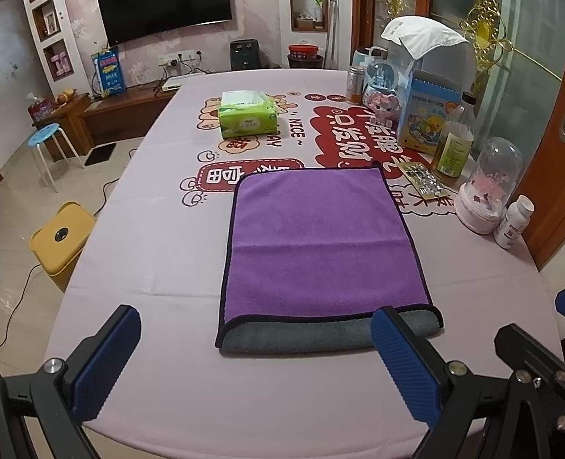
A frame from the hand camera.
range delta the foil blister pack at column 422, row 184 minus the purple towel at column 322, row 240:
8.7 cm
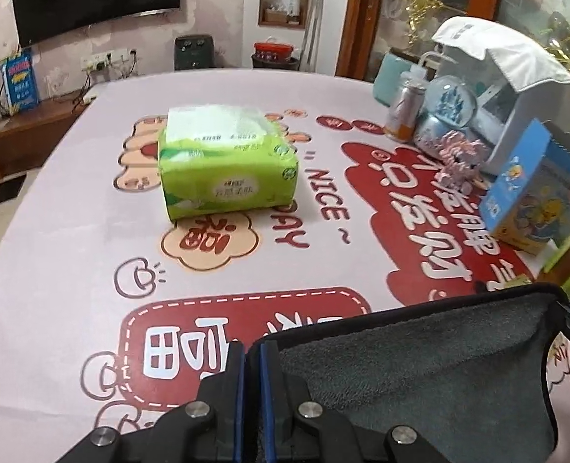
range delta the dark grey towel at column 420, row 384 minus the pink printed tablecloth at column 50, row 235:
-11.4 cm
